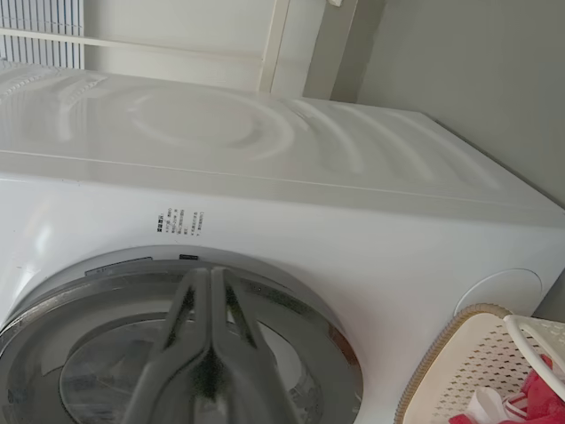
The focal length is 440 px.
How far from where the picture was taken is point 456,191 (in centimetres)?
58.4

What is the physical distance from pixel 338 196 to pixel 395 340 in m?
0.200

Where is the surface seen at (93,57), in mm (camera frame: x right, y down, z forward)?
(-552, -458, 1239)

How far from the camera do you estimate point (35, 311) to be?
40.6 centimetres

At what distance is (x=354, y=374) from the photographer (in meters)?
0.525

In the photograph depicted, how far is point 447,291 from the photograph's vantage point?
53.9 centimetres

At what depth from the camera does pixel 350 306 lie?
0.517m

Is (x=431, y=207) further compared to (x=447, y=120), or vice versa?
(x=447, y=120)

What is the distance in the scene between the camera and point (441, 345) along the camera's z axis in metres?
0.555

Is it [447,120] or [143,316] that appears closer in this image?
[143,316]

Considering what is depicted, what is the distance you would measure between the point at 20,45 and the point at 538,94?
4.017ft

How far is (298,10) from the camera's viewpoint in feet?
4.289

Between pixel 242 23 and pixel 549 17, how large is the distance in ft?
2.721

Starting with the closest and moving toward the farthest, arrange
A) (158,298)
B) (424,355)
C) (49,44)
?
(158,298), (424,355), (49,44)

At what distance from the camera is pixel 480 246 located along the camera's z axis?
1.725 ft

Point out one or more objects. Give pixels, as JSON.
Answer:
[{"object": "washing machine", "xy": [250, 159]}]

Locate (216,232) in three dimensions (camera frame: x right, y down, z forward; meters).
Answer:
(-0.068, 0.021, 0.443)

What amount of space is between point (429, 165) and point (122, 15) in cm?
99.3
